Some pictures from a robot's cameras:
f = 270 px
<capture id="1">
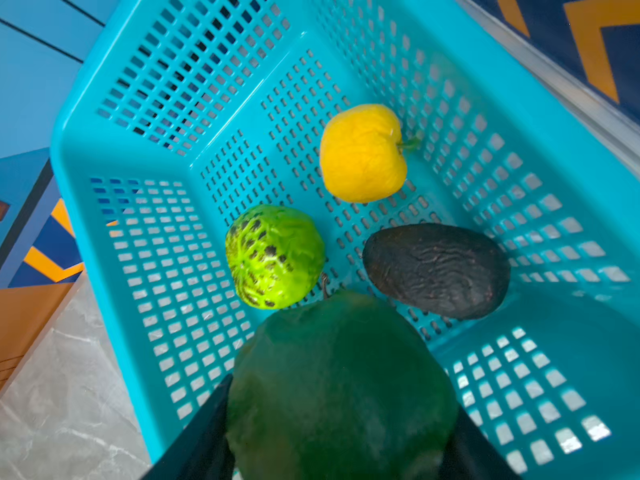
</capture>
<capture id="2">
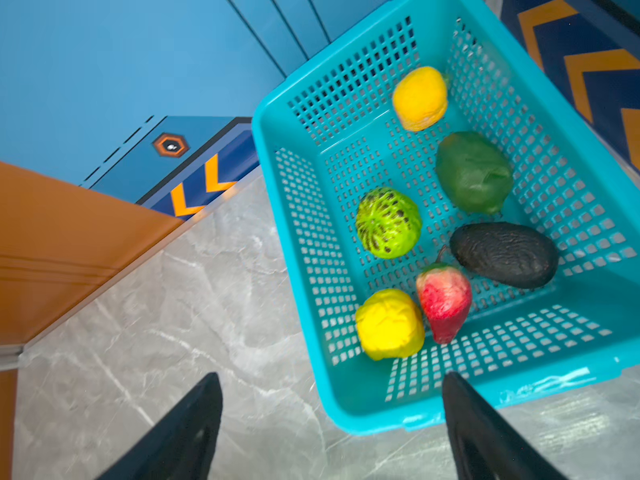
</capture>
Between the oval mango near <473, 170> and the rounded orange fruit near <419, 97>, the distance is 4 inches.
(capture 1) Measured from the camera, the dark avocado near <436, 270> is 6 inches away.
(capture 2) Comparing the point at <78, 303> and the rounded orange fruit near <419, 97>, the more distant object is the point at <78, 303>.
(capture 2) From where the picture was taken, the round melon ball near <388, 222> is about 11 inches away.
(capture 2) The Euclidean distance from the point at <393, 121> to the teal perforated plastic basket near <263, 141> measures 7 inches.
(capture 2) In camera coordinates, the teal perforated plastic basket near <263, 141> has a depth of 13 inches.
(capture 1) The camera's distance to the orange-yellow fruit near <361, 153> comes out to 6 inches.
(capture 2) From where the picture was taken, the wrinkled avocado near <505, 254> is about 9 inches away.
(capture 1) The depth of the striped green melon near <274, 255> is 7 inches.
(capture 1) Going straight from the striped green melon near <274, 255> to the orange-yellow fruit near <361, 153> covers 3 inches.
